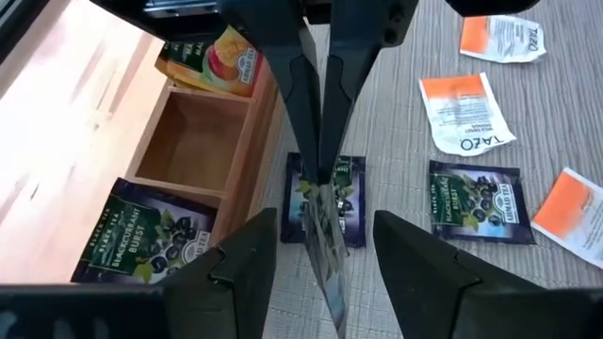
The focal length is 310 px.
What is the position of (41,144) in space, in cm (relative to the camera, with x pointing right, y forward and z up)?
(-23.8, 27.5, 2.5)

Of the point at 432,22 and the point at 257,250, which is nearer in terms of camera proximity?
the point at 257,250

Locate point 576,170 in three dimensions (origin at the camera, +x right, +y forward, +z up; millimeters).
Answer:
(232, 256, 1)

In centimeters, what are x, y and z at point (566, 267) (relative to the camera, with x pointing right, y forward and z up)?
(19.6, 22.5, -7.1)

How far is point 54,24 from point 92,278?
12.40 inches

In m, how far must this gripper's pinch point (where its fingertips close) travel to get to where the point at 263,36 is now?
0.08

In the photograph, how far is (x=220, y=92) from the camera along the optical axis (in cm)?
24.8

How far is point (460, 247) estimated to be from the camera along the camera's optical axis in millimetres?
232

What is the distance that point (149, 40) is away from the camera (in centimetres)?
32.6

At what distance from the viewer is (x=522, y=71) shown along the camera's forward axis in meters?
0.30

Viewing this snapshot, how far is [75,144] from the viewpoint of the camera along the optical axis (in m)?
0.27

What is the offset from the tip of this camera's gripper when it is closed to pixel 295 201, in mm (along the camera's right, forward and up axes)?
(-17, 136, -4)

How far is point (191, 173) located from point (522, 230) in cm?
26.7

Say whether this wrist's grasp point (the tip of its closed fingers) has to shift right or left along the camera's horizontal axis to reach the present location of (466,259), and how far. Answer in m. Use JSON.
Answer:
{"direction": "right", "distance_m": 0.028}

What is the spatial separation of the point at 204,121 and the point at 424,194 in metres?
0.20

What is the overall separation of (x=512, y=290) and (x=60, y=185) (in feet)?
1.04

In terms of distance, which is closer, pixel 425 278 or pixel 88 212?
pixel 425 278

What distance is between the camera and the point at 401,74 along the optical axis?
0.30 meters

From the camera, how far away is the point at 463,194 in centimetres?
24.7

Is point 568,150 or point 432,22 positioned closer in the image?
point 568,150

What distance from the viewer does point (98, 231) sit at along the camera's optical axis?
18.6cm

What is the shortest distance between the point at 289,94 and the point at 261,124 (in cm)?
12.3

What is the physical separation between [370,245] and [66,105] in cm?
31.1

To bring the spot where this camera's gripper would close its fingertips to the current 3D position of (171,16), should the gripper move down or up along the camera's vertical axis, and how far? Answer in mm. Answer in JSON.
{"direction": "up", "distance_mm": 101}

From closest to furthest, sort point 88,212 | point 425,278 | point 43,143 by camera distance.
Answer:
point 425,278
point 88,212
point 43,143

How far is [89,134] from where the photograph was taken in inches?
10.98

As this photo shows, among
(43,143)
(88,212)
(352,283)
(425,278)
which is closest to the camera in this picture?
(425,278)
